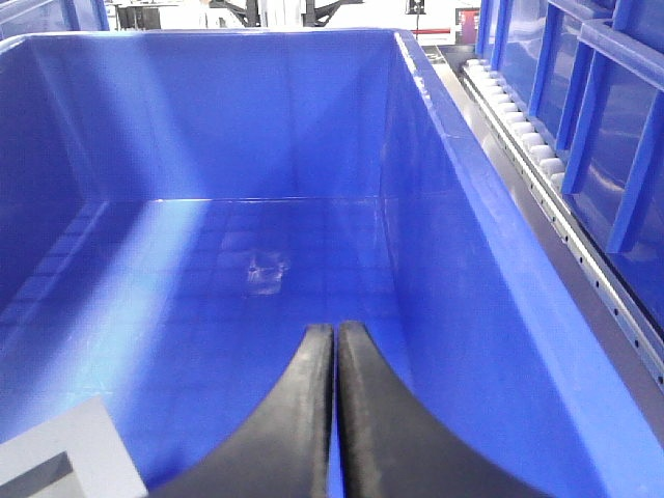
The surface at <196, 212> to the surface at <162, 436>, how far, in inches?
Just about 10.3 inches.
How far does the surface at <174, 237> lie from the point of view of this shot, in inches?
Its depth is about 19.4 inches.
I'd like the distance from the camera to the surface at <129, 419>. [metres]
Its depth is about 0.324 metres.
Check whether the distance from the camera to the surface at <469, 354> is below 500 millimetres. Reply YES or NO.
YES
